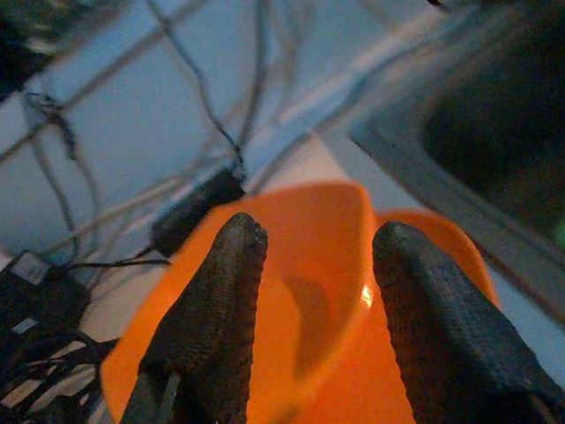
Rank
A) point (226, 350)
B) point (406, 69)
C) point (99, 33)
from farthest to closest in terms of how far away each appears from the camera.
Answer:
1. point (406, 69)
2. point (99, 33)
3. point (226, 350)

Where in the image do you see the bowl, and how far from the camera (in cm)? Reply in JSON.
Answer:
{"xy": [309, 292], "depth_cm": 25.9}

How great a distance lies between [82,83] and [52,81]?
0.094ft

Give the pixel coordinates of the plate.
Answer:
[446,243]

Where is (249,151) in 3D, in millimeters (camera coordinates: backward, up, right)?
(-457, 85, -48)

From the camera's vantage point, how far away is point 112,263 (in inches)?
18.80

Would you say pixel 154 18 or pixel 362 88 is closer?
pixel 154 18

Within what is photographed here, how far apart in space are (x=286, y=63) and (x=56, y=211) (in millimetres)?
348

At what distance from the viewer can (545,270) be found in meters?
0.20

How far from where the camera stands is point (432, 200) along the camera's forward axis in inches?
11.09

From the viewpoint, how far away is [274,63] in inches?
16.23

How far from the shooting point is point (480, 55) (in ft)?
1.33

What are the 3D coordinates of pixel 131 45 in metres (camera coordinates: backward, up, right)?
(-0.368, 0.180, -0.162)

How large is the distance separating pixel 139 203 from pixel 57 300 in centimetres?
15.0

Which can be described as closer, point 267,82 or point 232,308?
point 232,308

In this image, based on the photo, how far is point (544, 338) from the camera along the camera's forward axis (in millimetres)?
173

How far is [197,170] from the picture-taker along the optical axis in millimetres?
455

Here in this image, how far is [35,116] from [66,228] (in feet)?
0.50

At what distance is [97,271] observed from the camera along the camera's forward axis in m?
0.49
